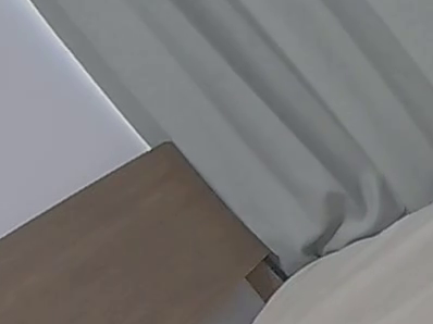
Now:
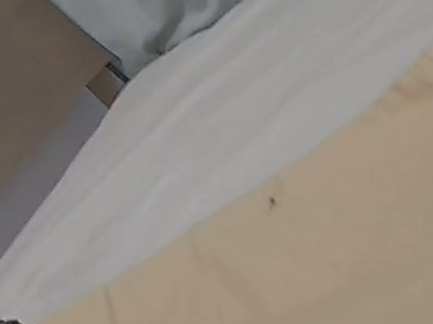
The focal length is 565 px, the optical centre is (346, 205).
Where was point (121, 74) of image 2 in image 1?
[279, 271]
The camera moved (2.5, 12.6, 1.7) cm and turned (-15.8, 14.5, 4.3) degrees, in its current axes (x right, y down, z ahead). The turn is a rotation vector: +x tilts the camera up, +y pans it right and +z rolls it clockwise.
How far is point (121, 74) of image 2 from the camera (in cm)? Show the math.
In image 1: (279, 271)
Lens distortion: too large to triangulate
Estimated depth ≈ 131.2 cm
